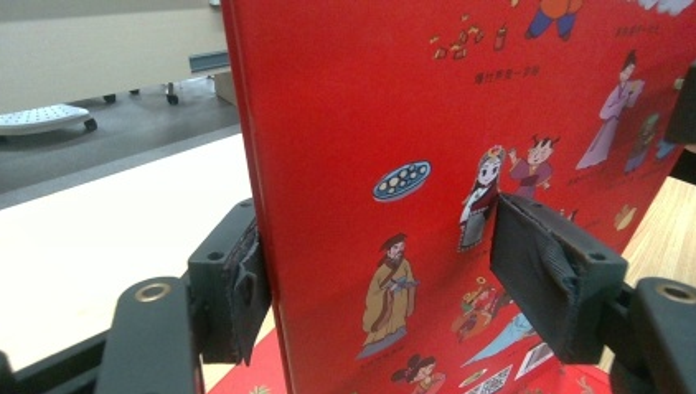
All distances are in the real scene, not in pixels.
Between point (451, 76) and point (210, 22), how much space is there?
160.0 centimetres

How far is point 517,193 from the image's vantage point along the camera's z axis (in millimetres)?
109

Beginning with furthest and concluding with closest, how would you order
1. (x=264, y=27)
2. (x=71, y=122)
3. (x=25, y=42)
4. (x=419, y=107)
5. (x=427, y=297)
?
(x=71, y=122) → (x=25, y=42) → (x=427, y=297) → (x=419, y=107) → (x=264, y=27)

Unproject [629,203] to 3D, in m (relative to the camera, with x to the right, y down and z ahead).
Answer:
(0.145, 0.003, 0.183)

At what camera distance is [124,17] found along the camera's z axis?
1.203 metres

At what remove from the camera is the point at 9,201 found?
4.104ft

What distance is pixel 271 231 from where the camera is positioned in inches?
2.75

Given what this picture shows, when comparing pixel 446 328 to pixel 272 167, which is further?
pixel 446 328

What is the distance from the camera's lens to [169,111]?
6.324ft

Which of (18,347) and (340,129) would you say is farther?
(18,347)

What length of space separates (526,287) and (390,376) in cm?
7.1

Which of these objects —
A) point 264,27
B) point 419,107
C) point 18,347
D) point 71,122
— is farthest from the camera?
point 71,122

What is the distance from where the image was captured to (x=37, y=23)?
1.062 metres

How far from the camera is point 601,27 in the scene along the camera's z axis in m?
0.090

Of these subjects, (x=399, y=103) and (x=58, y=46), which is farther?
(x=58, y=46)

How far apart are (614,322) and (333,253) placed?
0.056 meters

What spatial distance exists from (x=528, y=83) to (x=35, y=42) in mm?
1463

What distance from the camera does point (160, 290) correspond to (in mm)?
64

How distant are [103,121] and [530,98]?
214.4 cm

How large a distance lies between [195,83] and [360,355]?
2.517m

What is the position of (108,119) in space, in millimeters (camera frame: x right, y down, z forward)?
(-1218, -393, 1805)

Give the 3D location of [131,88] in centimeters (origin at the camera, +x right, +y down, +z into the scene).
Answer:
(-79.6, -39.9, 130.6)

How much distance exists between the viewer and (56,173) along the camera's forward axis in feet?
4.604
